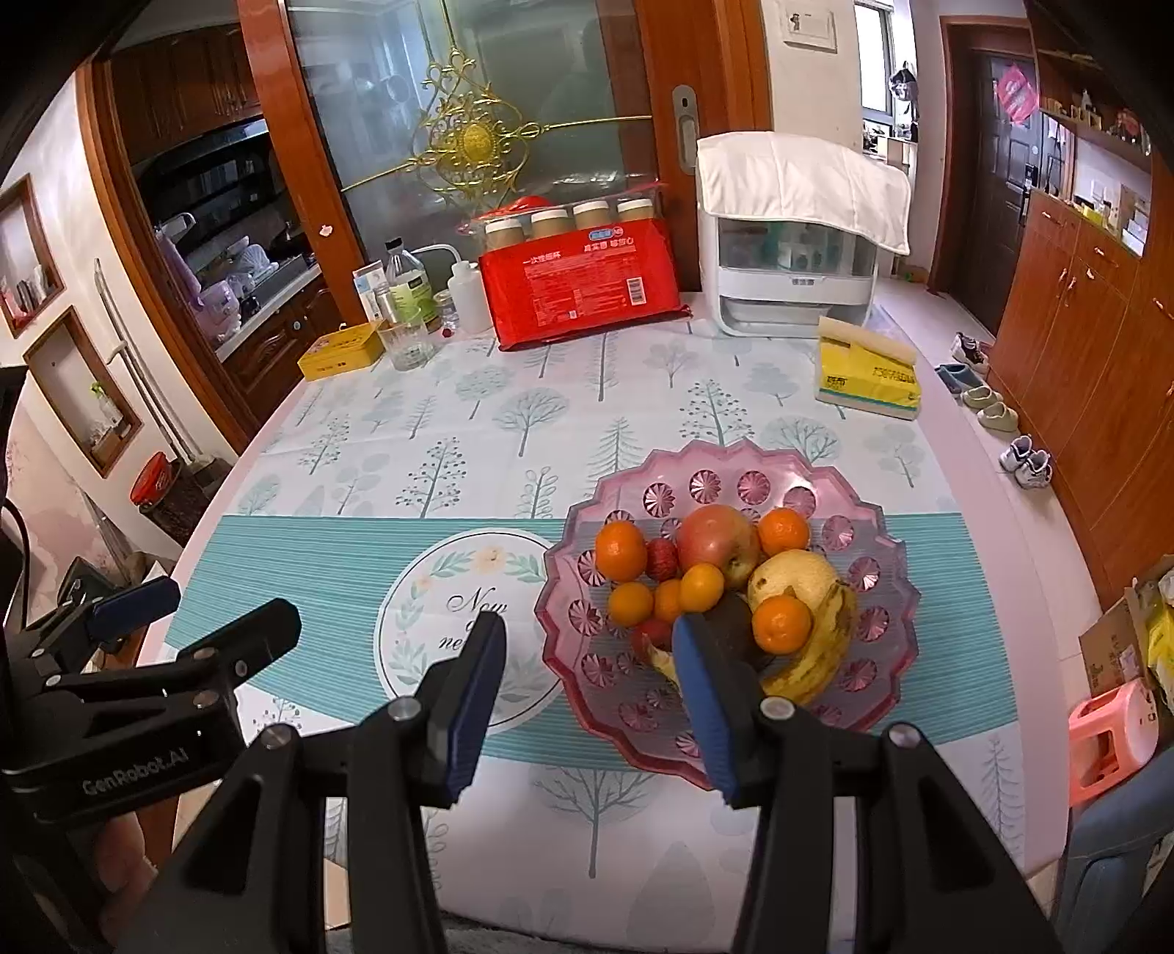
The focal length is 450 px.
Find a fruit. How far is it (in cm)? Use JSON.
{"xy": [715, 534], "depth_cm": 32.6}
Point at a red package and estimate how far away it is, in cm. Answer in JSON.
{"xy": [585, 279], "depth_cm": 59.6}
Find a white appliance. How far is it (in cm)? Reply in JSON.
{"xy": [792, 220], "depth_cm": 42.1}
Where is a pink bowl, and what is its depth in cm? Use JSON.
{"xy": [621, 700], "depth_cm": 27.8}
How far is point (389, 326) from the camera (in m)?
0.759
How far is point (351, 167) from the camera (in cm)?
59.3
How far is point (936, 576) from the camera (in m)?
0.326
